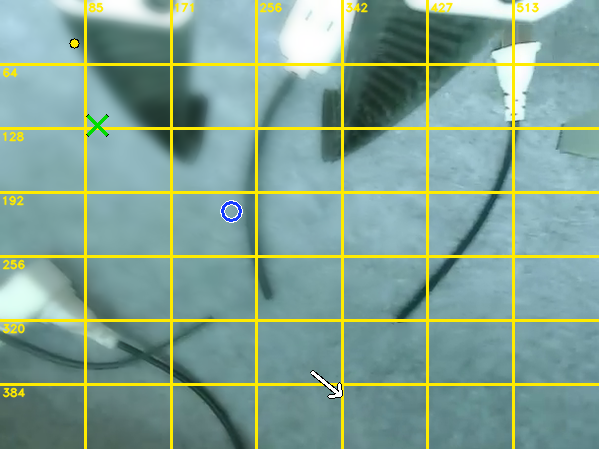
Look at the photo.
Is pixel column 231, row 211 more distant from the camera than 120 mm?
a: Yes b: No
a

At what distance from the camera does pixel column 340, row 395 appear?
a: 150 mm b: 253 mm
b

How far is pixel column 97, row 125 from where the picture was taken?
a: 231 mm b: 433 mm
a

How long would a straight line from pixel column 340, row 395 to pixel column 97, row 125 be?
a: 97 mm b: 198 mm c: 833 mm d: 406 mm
b

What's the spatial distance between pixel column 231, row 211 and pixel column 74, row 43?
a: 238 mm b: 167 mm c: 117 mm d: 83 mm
c

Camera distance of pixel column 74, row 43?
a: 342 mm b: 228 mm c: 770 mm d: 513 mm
b

